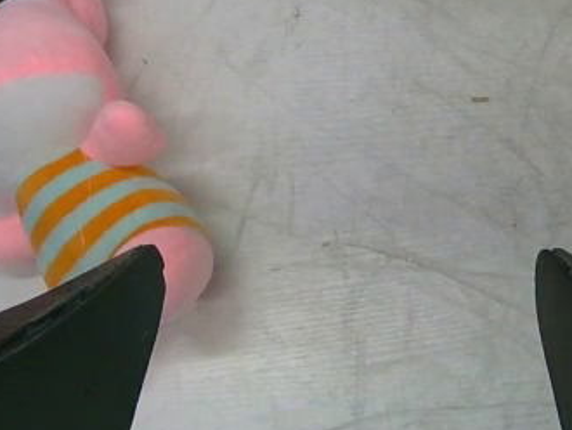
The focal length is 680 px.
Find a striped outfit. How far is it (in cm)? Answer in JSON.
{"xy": [84, 208], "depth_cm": 30.3}
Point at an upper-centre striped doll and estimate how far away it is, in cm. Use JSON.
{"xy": [37, 132], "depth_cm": 30.4}
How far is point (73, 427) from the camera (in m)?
0.105
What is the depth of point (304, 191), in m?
0.382
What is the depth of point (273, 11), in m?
0.419
